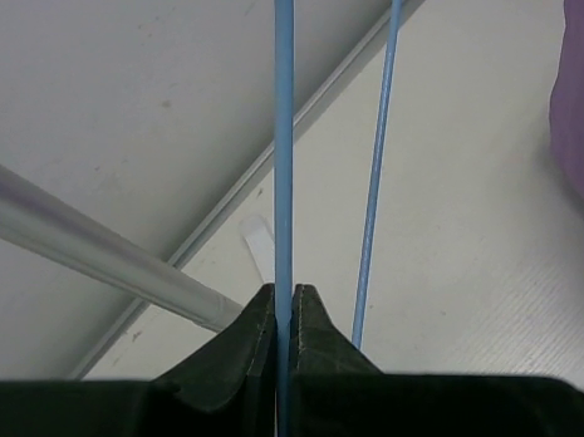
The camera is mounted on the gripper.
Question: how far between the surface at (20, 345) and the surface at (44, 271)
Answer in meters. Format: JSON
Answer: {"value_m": 0.108}

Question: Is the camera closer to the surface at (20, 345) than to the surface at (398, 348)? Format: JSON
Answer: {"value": false}

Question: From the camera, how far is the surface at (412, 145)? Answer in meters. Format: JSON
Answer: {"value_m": 0.568}

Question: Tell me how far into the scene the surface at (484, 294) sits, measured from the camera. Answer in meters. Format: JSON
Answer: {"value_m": 0.477}

